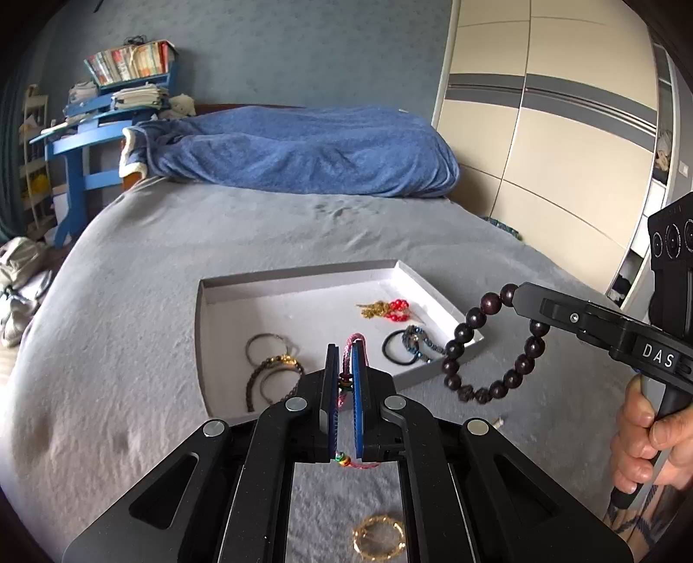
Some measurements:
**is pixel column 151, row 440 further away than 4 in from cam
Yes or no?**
yes

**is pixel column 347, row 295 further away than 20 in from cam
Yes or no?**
no

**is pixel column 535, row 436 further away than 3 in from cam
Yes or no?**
yes

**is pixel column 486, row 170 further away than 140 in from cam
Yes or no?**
no

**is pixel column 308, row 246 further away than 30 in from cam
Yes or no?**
no

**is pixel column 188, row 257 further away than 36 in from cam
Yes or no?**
no

